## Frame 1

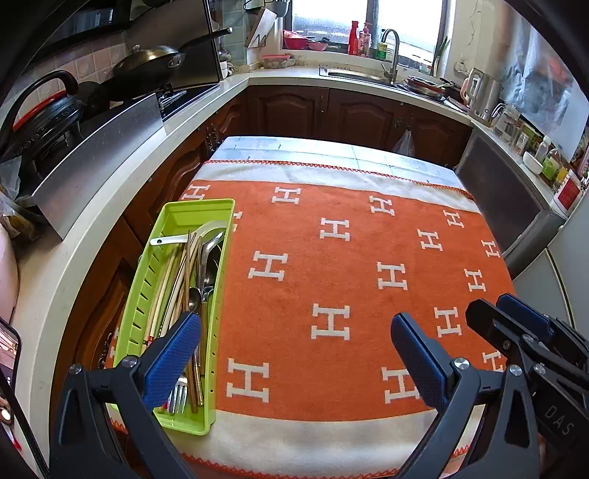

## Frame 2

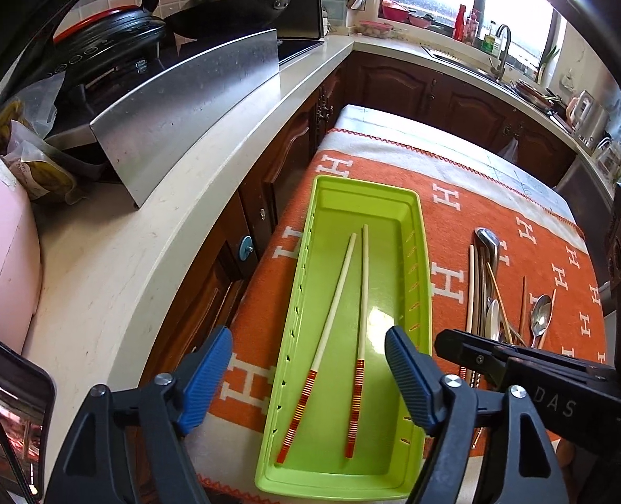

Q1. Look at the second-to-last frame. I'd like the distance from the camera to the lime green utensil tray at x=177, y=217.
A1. 32.8 centimeters

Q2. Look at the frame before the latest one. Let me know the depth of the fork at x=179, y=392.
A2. 19.1 centimeters

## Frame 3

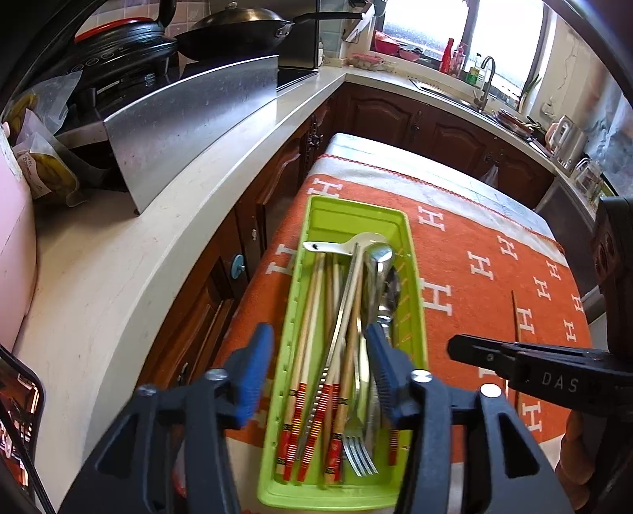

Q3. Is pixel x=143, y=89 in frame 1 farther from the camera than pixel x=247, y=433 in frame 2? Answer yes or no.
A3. Yes

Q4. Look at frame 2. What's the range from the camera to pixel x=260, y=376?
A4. 19.4 centimeters

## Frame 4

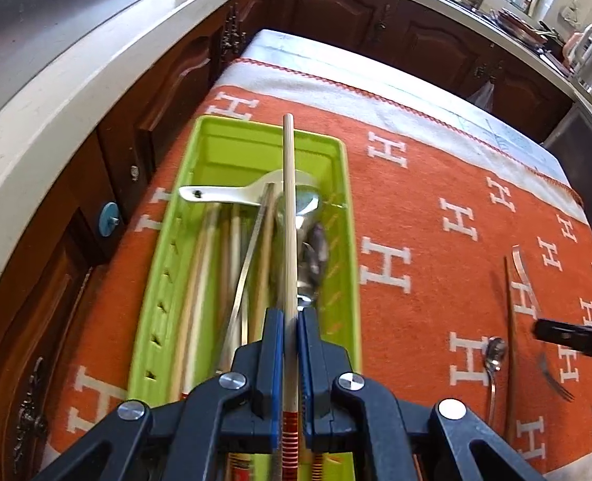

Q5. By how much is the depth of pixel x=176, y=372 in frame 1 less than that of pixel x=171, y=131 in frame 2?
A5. 10.0 centimeters

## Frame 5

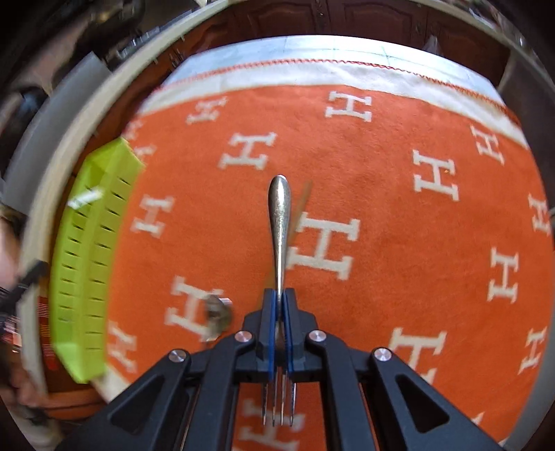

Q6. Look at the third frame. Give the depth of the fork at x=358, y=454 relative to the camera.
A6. 15.4 centimeters

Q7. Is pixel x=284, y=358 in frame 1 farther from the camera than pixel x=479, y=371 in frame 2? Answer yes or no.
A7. Yes

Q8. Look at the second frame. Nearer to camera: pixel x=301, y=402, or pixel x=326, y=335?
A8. Pixel x=301, y=402

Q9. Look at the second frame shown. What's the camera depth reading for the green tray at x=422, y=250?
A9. 22.2 centimeters

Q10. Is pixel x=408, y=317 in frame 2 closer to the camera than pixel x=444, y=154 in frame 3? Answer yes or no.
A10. Yes

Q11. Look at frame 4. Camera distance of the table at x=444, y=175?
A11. 34.8 centimeters

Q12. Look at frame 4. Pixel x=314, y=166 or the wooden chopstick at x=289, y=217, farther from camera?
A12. Pixel x=314, y=166

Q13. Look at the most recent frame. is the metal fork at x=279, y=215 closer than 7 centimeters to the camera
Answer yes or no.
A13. No

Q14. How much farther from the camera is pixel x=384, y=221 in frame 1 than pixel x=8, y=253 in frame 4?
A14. 24.0 centimeters

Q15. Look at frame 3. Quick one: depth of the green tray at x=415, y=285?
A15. 21.6 centimeters

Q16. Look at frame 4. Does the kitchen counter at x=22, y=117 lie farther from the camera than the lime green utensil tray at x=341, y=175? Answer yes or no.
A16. No

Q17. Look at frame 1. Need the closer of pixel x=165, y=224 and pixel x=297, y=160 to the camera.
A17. Pixel x=165, y=224

